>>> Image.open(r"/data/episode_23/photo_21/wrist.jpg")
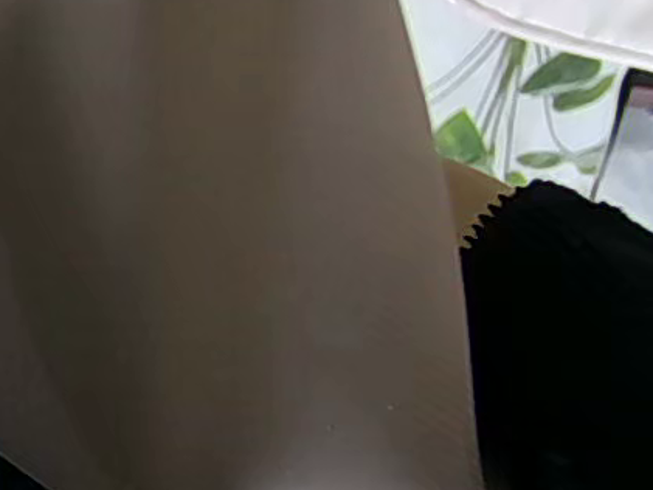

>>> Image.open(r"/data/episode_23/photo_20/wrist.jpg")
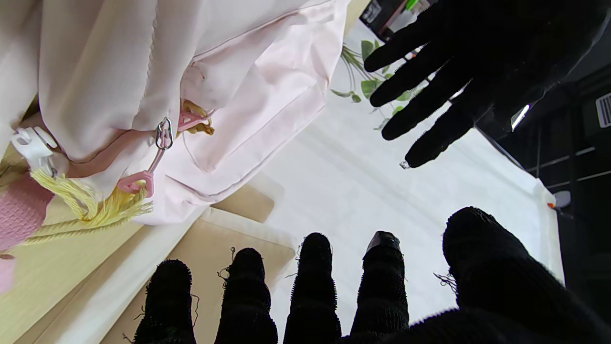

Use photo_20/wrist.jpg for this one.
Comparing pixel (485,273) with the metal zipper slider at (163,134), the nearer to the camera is pixel (485,273).
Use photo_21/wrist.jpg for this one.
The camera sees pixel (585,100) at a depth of 111 centimeters.
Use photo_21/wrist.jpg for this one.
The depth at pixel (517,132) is 108 centimeters.
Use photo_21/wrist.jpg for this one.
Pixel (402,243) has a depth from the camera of 8 centimeters.
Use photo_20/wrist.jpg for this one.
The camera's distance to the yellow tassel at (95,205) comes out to 16 centimeters.
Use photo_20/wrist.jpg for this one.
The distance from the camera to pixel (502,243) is 6 centimeters.
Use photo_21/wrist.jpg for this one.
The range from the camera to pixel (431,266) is 8 centimeters.
